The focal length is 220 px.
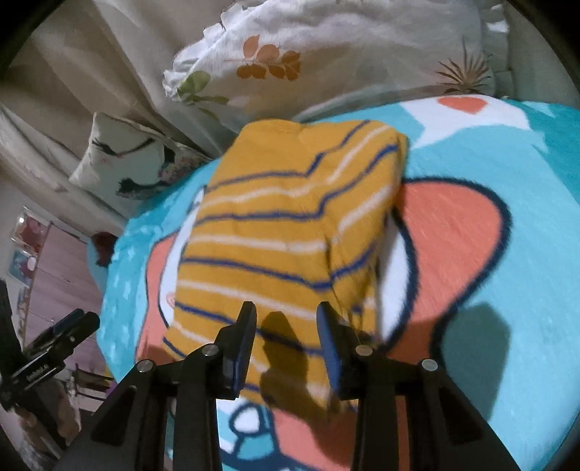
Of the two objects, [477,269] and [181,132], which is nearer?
[477,269]

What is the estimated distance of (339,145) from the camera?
0.541 feet

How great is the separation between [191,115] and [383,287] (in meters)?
0.423

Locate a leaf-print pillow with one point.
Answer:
[326,54]

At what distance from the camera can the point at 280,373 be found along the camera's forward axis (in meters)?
0.115

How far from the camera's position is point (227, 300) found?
0.146m

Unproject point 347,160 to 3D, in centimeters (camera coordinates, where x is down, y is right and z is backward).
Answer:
(-6.4, 4.3, -14.8)

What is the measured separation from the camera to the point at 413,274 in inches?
5.28

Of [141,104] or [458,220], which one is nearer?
[458,220]

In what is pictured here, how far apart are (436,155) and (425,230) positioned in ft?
0.254

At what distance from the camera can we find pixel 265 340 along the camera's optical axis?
4.89 inches

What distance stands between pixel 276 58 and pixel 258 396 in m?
0.312

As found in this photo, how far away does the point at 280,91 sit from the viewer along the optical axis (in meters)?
0.229

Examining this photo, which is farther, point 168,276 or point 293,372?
point 168,276

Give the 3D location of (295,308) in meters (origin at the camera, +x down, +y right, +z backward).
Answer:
(0.033, 0.005, -0.124)

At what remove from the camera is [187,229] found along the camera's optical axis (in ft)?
1.090

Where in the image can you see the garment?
[283,232]

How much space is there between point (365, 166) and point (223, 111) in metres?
0.268

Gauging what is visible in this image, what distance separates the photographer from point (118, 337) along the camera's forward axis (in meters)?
0.361
